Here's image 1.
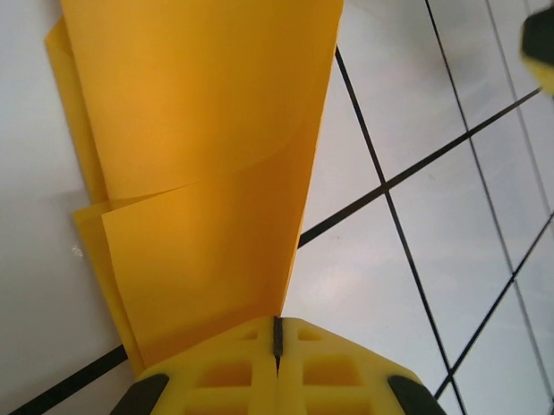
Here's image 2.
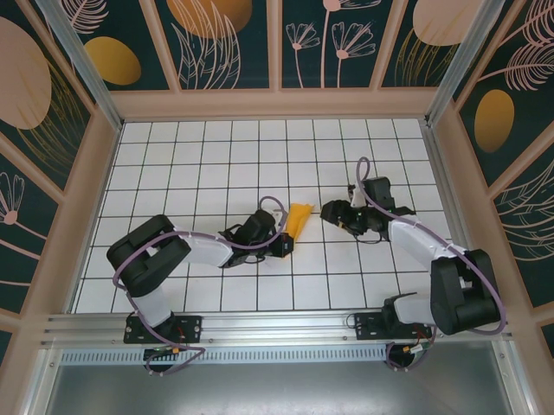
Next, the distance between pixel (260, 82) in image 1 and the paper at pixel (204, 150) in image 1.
about 33 millimeters
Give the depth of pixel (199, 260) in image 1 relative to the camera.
about 103 millimeters
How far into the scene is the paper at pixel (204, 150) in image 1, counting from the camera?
about 107 millimeters
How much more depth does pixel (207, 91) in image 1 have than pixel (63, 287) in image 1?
about 27 millimeters
